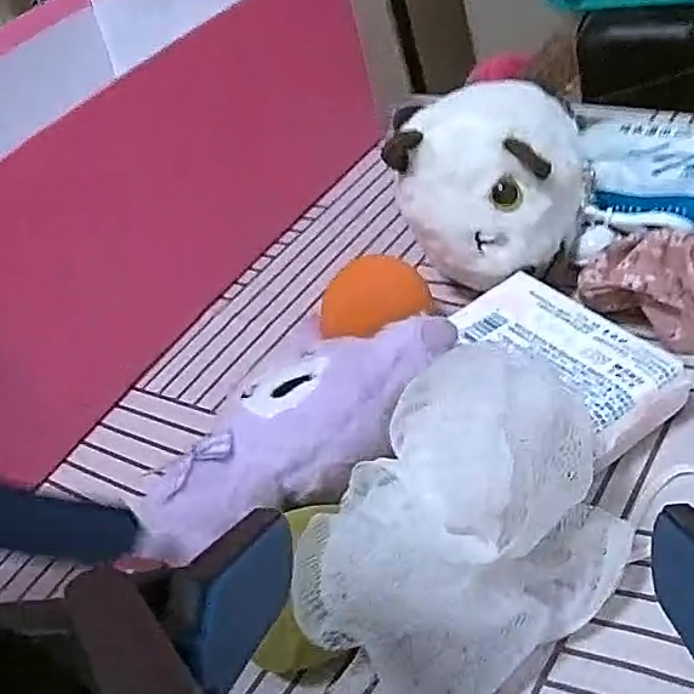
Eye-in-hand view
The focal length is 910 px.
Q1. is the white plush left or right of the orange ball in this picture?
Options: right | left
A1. right

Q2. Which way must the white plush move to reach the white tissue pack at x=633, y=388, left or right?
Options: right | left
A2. right

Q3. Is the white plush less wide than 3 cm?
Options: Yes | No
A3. No

